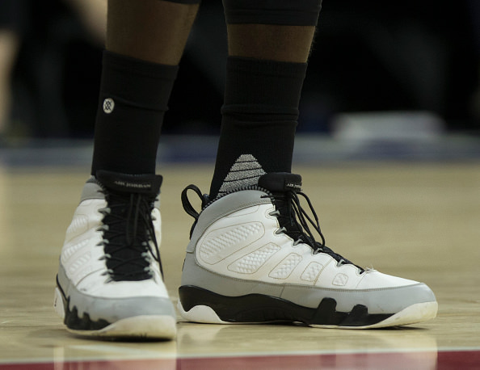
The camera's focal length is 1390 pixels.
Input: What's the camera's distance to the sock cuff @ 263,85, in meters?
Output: That's 1.7m.
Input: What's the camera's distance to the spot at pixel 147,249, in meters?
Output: That's 1.6m.
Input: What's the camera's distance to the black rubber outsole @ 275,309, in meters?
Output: That's 1.7m.
